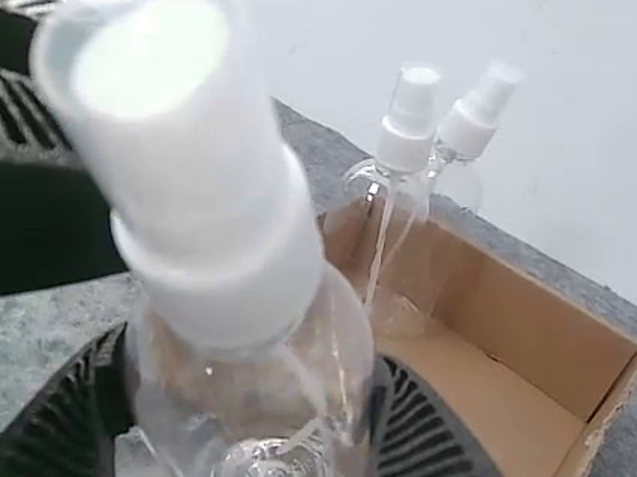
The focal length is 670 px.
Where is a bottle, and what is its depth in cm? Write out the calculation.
Pixel: (385, 185)
Edge pixels: (354, 165), (426, 203)
Apparent size = sqrt((426 - 354)**2 + (203 - 165)**2) = 81 px
Physical size ~ 3.7 cm
Depth = focal length * physical size / apparent size = 670 * 3.7 / 81 = 30.6 cm
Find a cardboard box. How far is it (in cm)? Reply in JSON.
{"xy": [538, 375], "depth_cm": 34.9}
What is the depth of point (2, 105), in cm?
8.0
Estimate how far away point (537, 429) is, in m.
0.330
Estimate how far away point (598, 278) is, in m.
0.478
